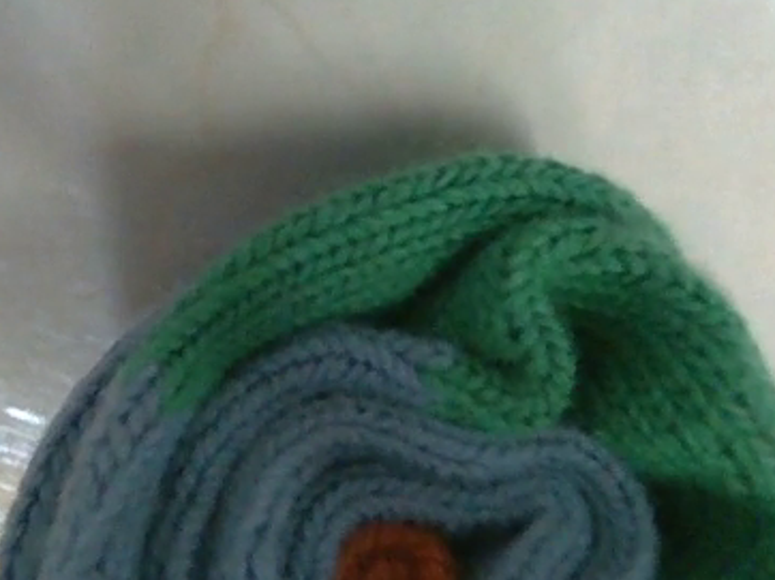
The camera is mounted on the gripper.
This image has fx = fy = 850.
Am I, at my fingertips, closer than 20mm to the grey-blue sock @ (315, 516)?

no

